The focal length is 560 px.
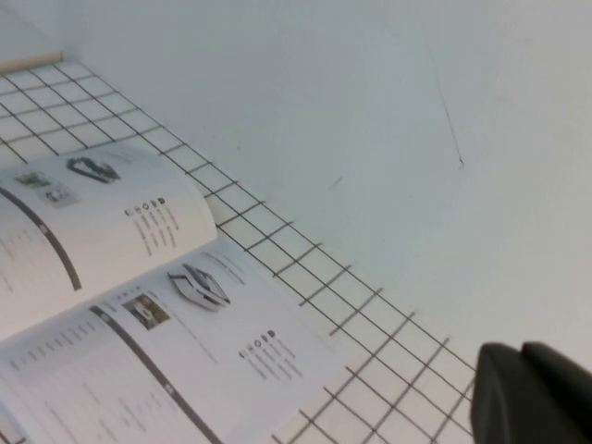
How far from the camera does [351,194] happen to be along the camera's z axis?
0.64m

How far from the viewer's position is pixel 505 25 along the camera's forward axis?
0.46m

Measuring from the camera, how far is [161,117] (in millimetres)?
765

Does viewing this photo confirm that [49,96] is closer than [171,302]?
No

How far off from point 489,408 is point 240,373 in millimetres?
438

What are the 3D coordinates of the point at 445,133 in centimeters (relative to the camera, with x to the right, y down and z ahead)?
(14.3, -9.5, 53.5)

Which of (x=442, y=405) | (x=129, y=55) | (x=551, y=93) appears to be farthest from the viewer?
(x=129, y=55)

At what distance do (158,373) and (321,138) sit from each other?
1.003 feet

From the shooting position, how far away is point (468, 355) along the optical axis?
651 mm

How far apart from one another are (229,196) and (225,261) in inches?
4.58

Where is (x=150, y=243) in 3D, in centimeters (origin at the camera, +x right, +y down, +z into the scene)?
(-14.4, 1.0, 56.3)

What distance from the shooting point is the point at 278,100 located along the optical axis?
0.64 m

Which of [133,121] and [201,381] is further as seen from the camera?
[133,121]

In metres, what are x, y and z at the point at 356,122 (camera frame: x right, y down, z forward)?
(0.065, -0.117, 0.590)

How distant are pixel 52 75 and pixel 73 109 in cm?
7.7

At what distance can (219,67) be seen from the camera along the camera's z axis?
0.66m

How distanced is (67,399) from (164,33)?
445mm

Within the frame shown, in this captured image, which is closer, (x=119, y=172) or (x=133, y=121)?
(x=119, y=172)

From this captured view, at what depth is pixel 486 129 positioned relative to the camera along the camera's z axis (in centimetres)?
50.7

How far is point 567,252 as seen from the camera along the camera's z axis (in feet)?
1.70

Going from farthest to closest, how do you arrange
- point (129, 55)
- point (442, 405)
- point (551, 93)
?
point (129, 55), point (442, 405), point (551, 93)

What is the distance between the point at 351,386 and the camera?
561 millimetres

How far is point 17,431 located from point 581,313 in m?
0.50
